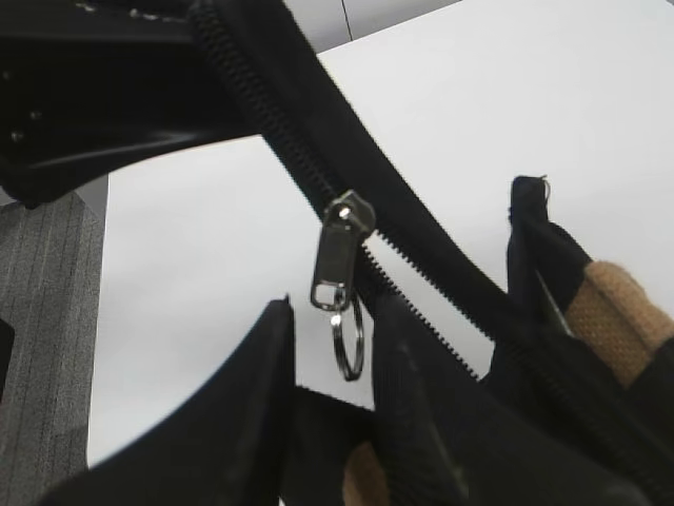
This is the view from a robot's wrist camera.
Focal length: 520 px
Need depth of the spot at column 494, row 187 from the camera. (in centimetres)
The depth is 38.0 centimetres.
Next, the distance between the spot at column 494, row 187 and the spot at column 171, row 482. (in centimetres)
The distance is about 35.5 centimetres.
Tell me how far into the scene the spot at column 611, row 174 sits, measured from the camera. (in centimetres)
It's about 35.7 centimetres away.
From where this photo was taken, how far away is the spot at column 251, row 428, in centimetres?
Its depth is about 7.1 centimetres.
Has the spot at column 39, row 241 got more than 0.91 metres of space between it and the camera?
yes
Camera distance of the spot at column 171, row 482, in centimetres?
That's 5.7 centimetres.
